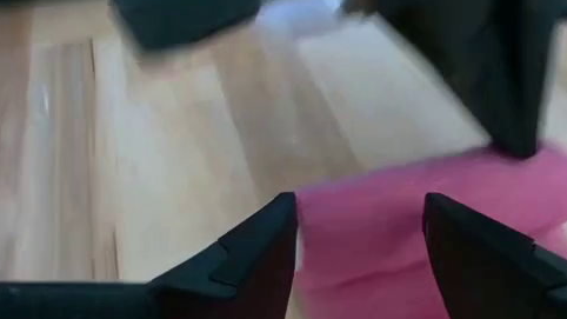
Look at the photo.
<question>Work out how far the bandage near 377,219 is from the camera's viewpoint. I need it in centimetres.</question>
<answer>12.5 cm</answer>
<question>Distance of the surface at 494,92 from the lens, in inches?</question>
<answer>4.9 in</answer>
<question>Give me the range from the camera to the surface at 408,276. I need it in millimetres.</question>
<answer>129 mm</answer>
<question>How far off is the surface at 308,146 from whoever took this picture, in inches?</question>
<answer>7.0 in</answer>
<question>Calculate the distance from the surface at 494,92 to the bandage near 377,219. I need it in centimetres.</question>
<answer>5.9 cm</answer>
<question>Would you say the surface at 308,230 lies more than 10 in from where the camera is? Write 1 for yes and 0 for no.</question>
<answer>0</answer>
